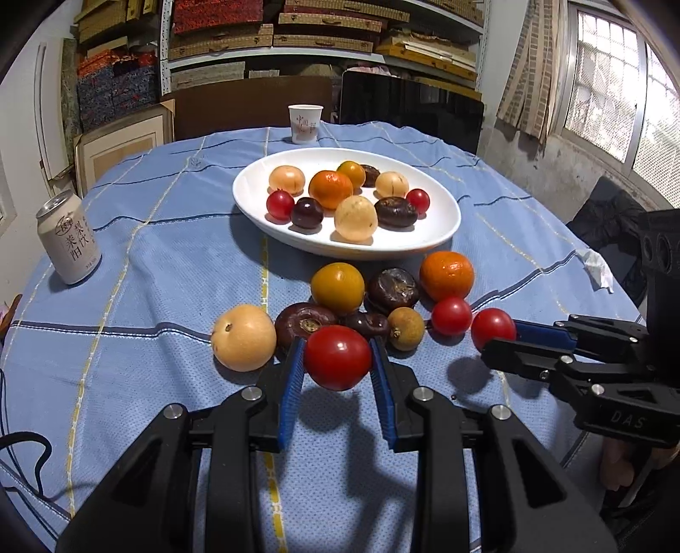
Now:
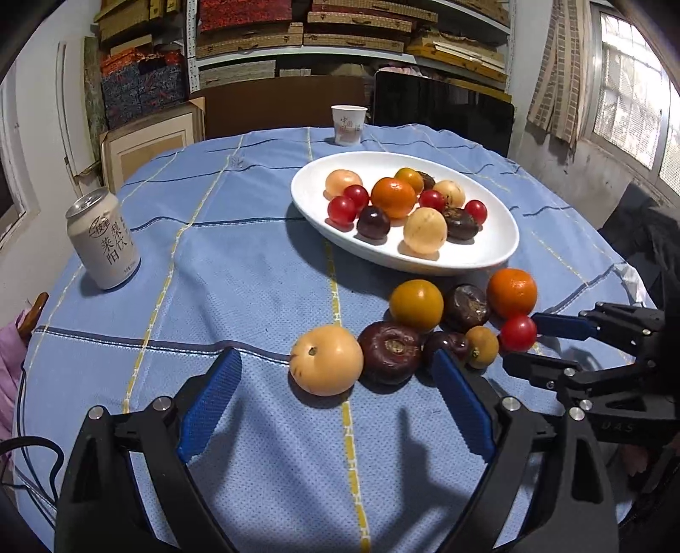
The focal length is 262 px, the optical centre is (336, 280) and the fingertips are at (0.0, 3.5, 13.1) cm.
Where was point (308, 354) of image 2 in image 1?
[224, 331]
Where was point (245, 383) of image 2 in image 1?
[175, 359]
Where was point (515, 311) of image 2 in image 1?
[446, 292]
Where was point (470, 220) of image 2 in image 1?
[408, 208]
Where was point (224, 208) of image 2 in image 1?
[178, 206]
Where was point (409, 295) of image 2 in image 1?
[327, 277]
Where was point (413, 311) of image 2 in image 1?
[331, 292]
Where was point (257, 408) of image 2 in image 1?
[183, 381]
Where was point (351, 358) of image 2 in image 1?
[261, 334]
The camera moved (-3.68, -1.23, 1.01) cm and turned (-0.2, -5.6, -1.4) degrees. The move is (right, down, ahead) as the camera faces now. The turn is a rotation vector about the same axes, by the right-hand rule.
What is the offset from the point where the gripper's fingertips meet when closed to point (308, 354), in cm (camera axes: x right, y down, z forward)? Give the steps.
In image 1: (224, 331)
Lens distortion: too large to triangulate
Estimated depth ≈ 13.3 cm
Right of the camera ≈ -1.5 cm
Down from the camera ≈ 3.9 cm
Offset = (right, down, depth) − fingertips = (-1.5, 3.9, 13.3) − (0.0, 3.5, 13.1) = (-1.5, 0.4, 0.2) cm
Is that point where the fingertips would close? yes
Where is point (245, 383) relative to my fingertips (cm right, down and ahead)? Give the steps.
In image 1: (175, 359)
Lens distortion: too large to triangulate
Estimated depth ≈ 14.0 cm
Right of the camera ≈ -5.3 cm
Down from the camera ≈ 6.1 cm
Offset = (right, down, depth) − fingertips = (-5.3, 6.1, 14.0) − (0.0, 3.5, 13.1) = (-5.3, 2.6, 0.9) cm
Is that point where the fingertips would close? no
